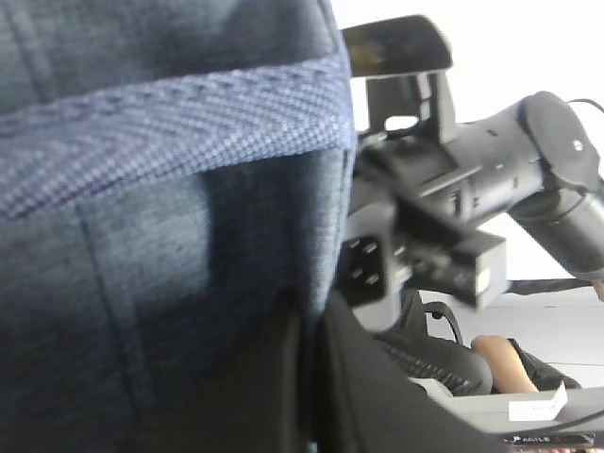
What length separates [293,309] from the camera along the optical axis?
0.339 ft

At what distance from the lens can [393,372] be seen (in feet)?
0.263

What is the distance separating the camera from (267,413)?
2.55 inches

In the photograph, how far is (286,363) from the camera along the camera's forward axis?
8.2cm

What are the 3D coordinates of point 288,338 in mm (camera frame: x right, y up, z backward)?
(-3, -25, -91)

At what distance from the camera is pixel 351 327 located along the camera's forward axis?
9.6 cm

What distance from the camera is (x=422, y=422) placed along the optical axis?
64 mm

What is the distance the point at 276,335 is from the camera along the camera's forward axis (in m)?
0.091

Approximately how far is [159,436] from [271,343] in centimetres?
3.3

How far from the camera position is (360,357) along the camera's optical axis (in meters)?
0.084

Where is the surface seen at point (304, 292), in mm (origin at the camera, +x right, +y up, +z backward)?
(0, -18, -108)

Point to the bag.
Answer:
(142, 236)
